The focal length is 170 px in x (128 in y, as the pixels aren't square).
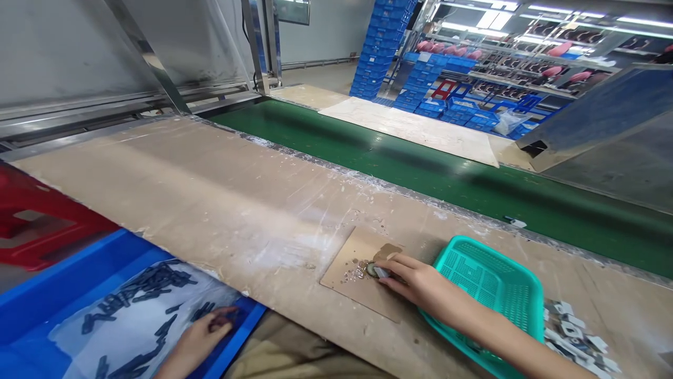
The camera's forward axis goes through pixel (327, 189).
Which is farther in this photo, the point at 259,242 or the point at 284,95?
the point at 284,95

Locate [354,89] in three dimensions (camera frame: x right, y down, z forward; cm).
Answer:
(41.1, -204.8, 258.2)

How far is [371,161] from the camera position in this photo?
56.2 centimetres

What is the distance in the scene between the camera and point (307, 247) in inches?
12.88

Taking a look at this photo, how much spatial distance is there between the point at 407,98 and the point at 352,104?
7.516 ft

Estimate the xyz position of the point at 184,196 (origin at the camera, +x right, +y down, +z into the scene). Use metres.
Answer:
(-0.317, 0.021, 0.369)

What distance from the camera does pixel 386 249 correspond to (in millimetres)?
340

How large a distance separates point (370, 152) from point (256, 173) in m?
0.398

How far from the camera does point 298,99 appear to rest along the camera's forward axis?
86.3 cm

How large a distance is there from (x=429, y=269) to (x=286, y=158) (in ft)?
1.547

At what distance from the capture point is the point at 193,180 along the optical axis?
39.9 cm

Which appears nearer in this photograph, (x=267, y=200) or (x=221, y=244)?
(x=221, y=244)

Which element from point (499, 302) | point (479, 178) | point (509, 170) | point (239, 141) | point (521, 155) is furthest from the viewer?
point (521, 155)

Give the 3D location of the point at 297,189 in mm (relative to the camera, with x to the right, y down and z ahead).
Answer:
(-77, 2, 423)

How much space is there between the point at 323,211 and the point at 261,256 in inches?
6.73

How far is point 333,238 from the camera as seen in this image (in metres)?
0.348

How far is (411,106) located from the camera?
2640 mm

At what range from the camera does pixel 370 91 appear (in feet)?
8.773

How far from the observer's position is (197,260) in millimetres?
289

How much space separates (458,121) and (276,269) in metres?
3.764

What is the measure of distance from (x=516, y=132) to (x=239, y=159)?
4.729 meters

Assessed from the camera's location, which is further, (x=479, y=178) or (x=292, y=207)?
(x=479, y=178)

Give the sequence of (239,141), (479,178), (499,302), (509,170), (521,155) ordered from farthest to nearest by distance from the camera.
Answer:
1. (521,155)
2. (509,170)
3. (479,178)
4. (239,141)
5. (499,302)
